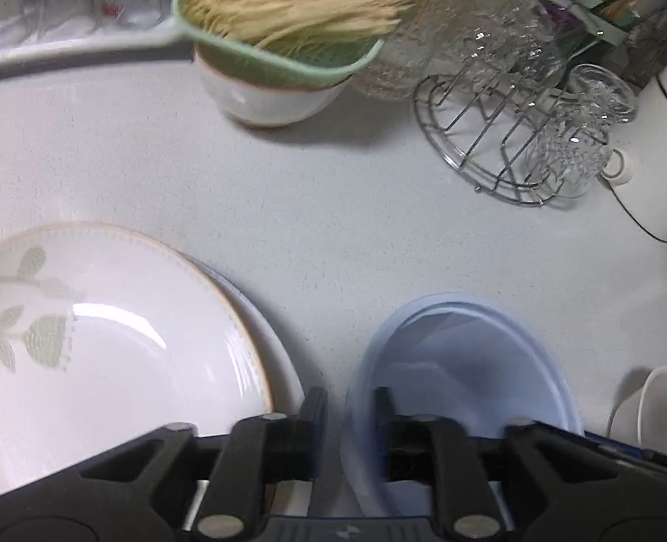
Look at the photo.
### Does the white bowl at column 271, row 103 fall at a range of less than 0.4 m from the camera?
Yes

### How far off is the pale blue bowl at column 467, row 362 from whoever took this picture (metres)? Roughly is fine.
0.20 m or so.

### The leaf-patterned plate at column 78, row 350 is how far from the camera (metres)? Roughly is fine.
0.19 m from the camera.

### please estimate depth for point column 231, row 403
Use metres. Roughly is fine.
I'd say 0.18 m.

